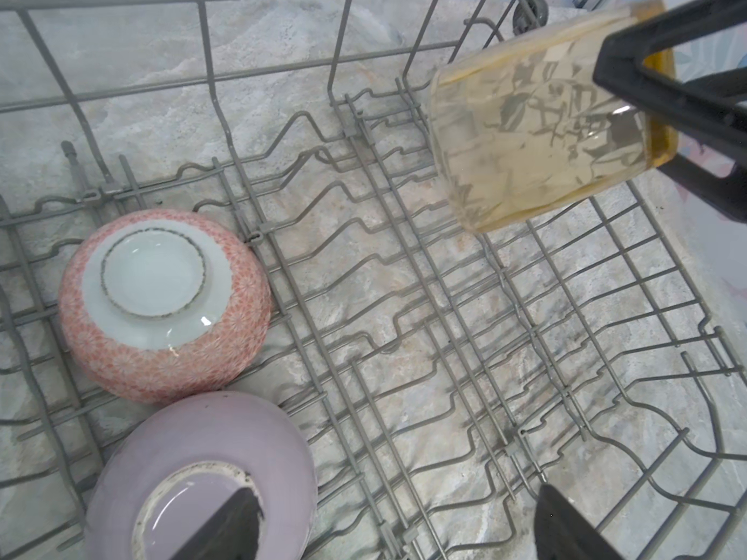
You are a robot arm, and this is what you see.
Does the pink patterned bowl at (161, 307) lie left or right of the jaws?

left

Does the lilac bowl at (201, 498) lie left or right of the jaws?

left

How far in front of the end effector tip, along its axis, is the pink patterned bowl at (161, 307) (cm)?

10.3 centimetres

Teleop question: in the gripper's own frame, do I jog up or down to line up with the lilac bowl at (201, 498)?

down

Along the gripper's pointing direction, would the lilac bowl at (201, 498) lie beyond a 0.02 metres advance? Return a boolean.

true

